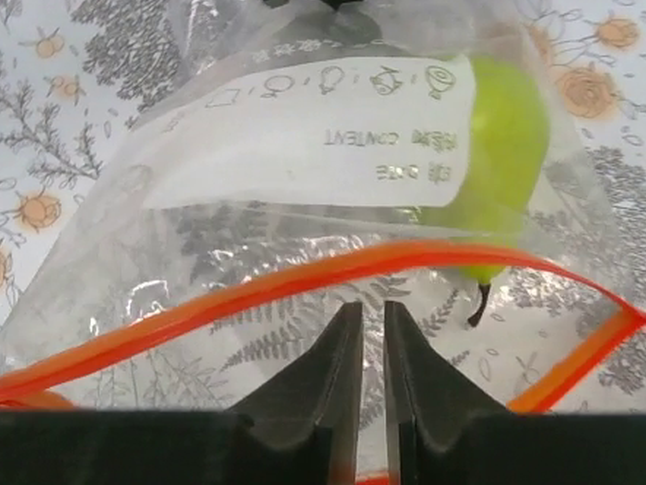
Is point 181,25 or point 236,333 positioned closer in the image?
point 236,333

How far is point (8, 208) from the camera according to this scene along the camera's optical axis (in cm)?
29.9

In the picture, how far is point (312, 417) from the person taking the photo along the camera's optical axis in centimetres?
7.8

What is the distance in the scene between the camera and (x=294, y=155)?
15.9 centimetres

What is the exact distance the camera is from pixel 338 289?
26.5 centimetres

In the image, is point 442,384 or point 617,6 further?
point 617,6

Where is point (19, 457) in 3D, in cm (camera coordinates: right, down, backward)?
(-1.7, 1.2, -3.4)

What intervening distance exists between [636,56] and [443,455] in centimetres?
29.8

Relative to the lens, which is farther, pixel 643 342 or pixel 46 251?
pixel 46 251

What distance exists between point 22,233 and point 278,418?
0.854ft

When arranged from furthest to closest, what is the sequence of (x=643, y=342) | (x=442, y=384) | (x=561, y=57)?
(x=561, y=57)
(x=643, y=342)
(x=442, y=384)

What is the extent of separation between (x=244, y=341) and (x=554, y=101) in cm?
18.9

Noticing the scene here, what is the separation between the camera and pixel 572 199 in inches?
10.27

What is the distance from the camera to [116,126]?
0.303 meters

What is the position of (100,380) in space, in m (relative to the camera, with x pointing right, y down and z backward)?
(-0.101, 0.063, -0.270)

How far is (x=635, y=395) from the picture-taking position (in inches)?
9.26

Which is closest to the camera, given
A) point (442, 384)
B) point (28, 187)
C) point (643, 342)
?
point (442, 384)

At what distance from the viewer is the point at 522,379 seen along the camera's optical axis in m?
0.244

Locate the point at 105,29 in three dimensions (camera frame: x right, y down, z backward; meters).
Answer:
(-0.116, -0.115, -0.320)

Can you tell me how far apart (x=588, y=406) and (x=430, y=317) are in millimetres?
78

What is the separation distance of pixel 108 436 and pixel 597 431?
0.093 feet

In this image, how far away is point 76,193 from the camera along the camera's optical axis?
11.66 inches
